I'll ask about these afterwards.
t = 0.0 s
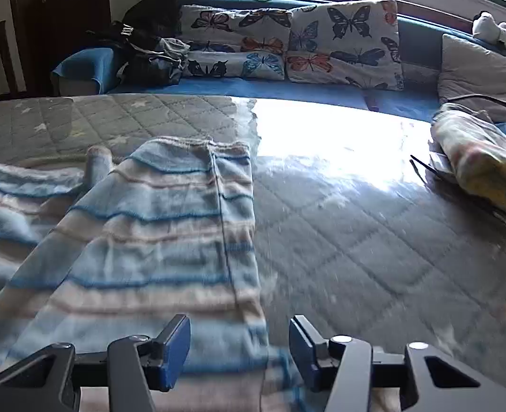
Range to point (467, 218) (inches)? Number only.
11.9

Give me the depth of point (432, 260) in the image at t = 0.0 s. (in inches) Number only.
10.1

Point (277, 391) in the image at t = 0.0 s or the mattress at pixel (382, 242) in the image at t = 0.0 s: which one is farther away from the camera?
mattress at pixel (382, 242) in the image at t = 0.0 s

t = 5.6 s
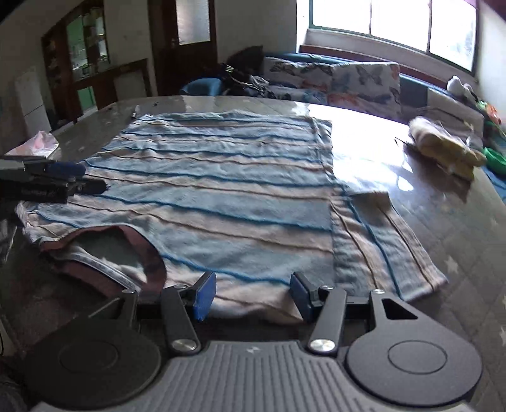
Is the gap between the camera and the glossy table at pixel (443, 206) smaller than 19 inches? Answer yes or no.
yes

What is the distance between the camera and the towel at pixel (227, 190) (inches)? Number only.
10.7

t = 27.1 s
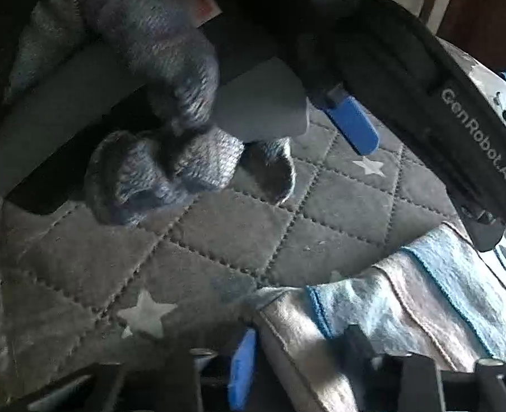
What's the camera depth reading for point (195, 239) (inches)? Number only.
8.4

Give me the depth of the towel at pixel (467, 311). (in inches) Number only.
7.1

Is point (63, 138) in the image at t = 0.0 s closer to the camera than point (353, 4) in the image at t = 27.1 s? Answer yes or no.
no

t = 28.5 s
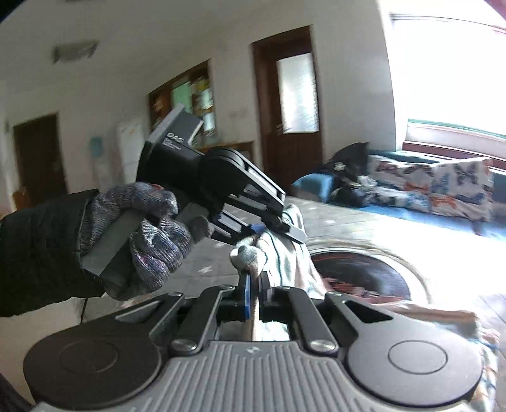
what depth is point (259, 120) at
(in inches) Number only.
108.5

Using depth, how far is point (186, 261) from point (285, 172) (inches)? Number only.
103.1

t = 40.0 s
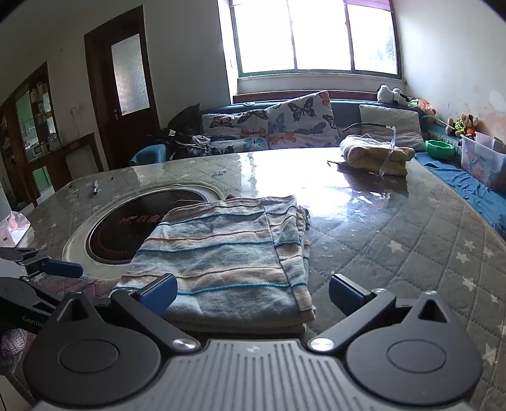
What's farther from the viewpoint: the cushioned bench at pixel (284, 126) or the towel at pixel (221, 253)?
cushioned bench

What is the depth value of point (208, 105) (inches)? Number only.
82.3

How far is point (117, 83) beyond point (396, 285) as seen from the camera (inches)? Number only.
80.6

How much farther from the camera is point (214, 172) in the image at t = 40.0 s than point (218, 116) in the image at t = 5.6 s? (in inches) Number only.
3.9

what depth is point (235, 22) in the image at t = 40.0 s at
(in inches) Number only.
85.1

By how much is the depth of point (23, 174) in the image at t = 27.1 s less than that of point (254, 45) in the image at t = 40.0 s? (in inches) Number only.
86.9

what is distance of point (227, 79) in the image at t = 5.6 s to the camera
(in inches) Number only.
59.0

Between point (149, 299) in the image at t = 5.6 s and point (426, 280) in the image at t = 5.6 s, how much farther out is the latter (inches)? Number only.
3.3

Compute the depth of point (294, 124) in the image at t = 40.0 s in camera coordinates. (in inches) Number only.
73.2

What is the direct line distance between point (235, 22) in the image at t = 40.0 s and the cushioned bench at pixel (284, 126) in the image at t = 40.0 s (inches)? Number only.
69.4

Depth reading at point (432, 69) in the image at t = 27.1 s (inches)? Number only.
4.5

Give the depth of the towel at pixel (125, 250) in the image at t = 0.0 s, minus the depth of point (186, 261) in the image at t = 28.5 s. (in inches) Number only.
-8.0

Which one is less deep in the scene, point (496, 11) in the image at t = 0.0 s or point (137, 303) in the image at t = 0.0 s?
point (137, 303) in the image at t = 0.0 s

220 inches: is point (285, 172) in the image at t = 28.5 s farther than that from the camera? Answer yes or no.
no

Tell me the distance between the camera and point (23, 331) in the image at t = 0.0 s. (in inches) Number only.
7.3

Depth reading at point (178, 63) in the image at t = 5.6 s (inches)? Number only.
90.7

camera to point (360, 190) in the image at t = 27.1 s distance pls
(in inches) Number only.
10.6

